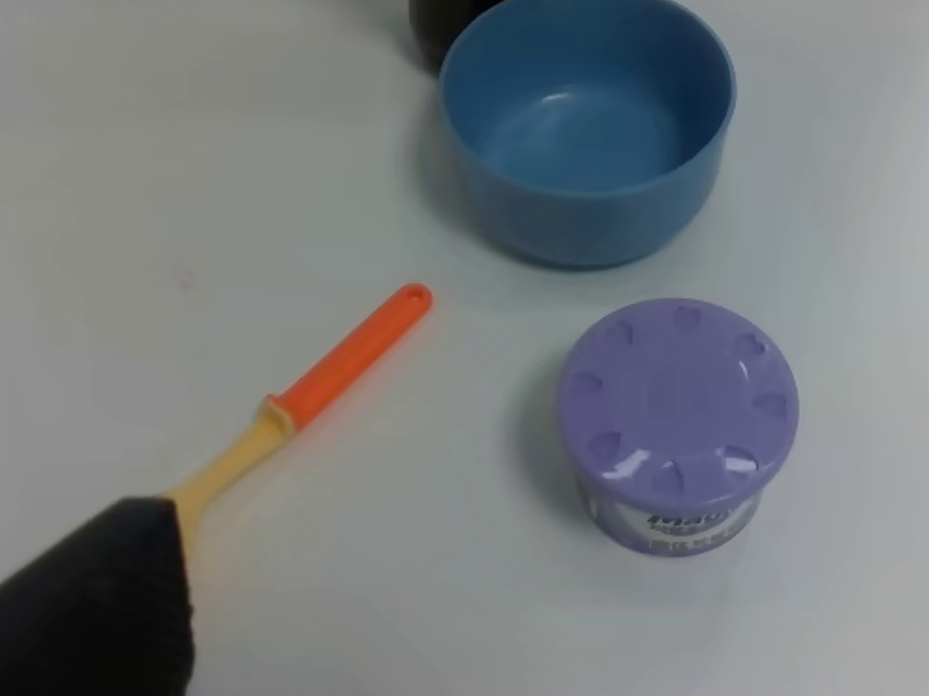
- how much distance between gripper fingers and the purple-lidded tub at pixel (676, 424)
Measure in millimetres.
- 234 mm
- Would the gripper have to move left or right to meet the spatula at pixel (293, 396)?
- Left
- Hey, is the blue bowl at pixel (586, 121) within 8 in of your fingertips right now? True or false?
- False
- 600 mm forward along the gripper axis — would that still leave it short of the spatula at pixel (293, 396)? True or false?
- False
